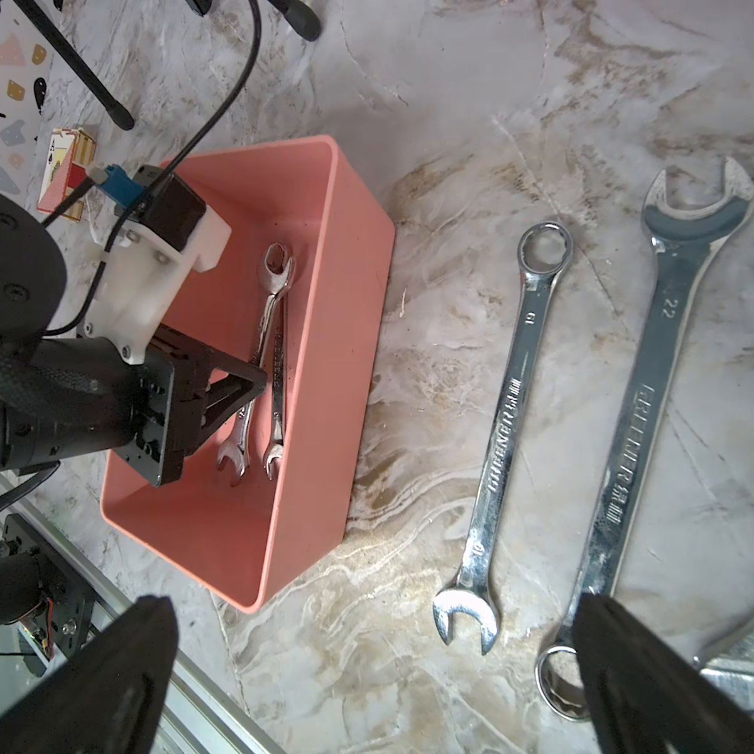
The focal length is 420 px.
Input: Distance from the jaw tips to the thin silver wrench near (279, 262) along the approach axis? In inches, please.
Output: Around 10.5 inches to go.
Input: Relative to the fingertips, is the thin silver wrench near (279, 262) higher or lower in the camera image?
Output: In the camera image, the thin silver wrench near (279, 262) appears higher than the fingertips.
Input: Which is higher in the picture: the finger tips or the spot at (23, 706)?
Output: In the picture, the finger tips appear higher than the spot at (23, 706).
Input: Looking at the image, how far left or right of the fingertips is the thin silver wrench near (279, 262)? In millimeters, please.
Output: Looks like 79 millimeters left.
